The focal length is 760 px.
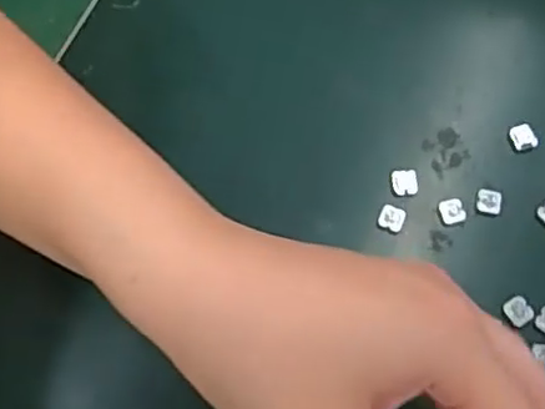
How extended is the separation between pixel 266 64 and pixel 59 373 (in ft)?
0.535

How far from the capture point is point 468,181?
327 millimetres

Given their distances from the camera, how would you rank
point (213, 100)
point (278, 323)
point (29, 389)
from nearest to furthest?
point (278, 323) < point (29, 389) < point (213, 100)

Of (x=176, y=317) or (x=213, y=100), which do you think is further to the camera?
(x=213, y=100)

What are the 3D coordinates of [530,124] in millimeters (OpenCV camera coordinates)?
(116, -36, 337)

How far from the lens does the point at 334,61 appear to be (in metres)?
0.352

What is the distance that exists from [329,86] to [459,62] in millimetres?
62

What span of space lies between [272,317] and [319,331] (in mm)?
13

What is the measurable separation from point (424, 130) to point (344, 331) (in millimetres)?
168

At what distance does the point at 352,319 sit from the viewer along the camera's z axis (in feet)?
0.634

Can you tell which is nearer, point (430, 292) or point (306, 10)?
point (430, 292)

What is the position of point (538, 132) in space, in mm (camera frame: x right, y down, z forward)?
(119, -32, 335)

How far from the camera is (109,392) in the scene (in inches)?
11.94

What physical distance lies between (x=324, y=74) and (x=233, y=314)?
0.583 ft

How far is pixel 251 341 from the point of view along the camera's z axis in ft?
0.648

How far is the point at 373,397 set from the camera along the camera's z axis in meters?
0.193

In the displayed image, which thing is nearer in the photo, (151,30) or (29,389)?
(29,389)

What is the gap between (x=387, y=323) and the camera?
0.633ft

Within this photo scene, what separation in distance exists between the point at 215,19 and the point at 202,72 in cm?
3.0

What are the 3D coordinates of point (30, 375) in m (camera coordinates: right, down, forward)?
(-0.096, 0.068, 0.304)

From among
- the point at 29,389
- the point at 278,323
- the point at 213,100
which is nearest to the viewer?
the point at 278,323

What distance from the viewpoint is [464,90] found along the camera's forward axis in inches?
13.56

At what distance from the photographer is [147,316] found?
0.688ft
